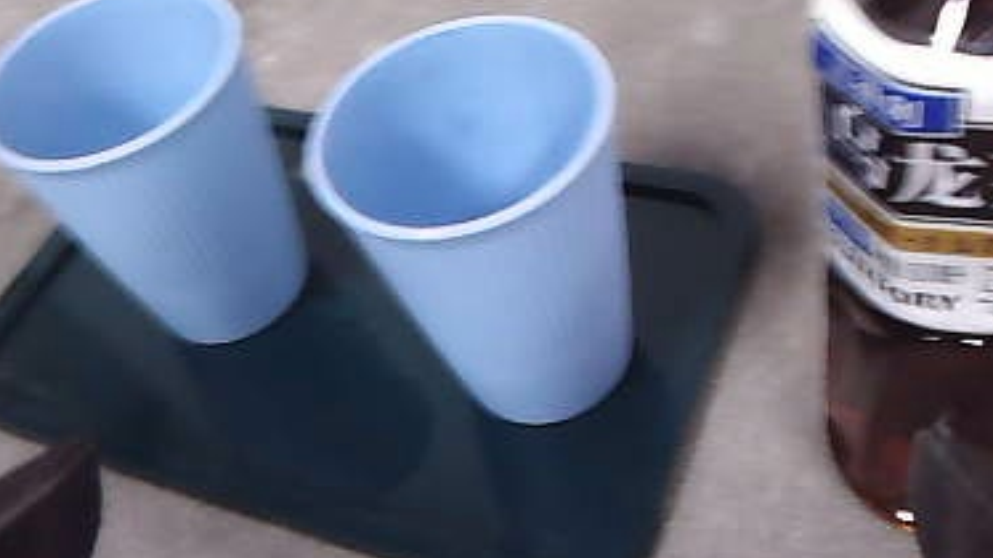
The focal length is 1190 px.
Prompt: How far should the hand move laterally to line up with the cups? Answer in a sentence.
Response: To line the gripper up with the cups, it needs to move 4.2 inches left.

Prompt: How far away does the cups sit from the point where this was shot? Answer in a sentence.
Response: The camera is separated from the cups by 13.5 inches.

